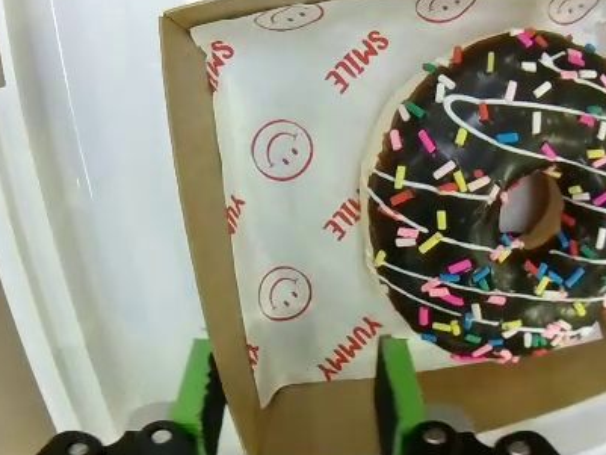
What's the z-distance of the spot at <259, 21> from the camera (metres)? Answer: I'd say 0.144 m.
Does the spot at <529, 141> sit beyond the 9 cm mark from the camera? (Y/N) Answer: Y.
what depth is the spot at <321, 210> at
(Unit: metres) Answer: 0.164 m, roughly.
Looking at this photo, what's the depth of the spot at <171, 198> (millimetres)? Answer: About 157 mm from the camera.
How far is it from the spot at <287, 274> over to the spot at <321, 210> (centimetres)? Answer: Around 2.2 cm, point to point.
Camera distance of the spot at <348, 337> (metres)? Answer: Roughly 0.177 m.
